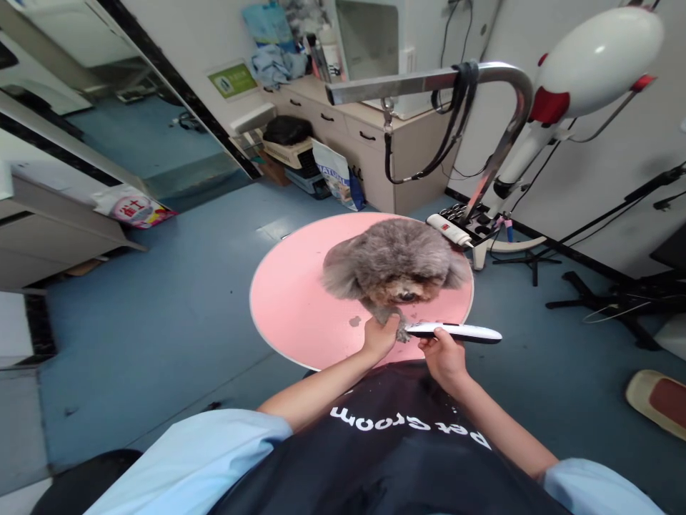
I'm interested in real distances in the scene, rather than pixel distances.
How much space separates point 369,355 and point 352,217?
0.729 m

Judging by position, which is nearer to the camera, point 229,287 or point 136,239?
point 229,287

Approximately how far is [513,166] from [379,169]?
0.802m

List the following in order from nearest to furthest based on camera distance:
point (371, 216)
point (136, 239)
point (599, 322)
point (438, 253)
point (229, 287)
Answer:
point (438, 253), point (371, 216), point (599, 322), point (229, 287), point (136, 239)

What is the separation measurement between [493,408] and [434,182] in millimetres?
1821

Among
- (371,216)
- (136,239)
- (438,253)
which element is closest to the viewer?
(438,253)

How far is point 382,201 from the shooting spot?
1731mm

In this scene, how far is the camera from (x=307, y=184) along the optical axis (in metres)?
2.070

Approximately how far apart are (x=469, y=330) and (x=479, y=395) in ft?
0.414

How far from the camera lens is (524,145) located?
70.5 cm

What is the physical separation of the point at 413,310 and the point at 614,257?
64.02 inches

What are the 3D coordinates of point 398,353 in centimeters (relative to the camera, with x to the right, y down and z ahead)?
(15.2, 34.2, 57.7)

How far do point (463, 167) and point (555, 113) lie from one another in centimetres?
113.5

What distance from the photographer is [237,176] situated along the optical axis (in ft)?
8.500

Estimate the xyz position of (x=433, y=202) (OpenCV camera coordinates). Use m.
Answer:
(0.796, -0.639, 1.851)

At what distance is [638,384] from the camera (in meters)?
0.914

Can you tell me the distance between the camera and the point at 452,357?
0.341m

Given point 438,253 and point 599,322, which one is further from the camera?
point 599,322

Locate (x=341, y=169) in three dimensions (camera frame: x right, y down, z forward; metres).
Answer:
(0.002, -0.770, 1.521)

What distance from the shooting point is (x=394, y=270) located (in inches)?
12.21

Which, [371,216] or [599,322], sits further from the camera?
[599,322]

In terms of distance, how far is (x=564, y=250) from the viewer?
1300 mm

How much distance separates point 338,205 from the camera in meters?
2.275
